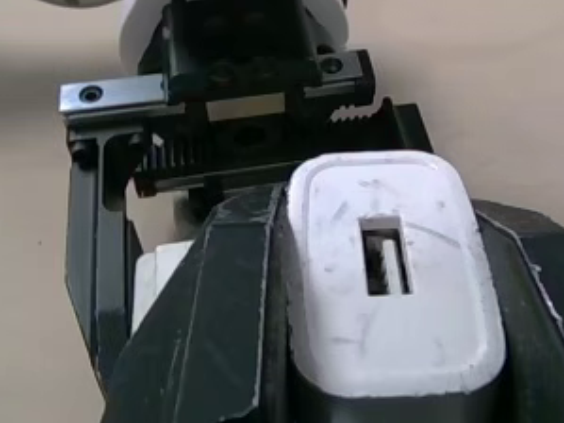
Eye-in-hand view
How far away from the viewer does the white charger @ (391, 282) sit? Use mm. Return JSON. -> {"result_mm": 80}
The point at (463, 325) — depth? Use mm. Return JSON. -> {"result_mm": 74}
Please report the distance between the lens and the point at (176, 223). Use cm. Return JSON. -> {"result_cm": 22.0}
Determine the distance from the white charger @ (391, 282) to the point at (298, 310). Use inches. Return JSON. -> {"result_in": 0.4}
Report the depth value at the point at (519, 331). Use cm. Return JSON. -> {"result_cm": 7.2}
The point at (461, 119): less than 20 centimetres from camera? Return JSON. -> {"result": false}
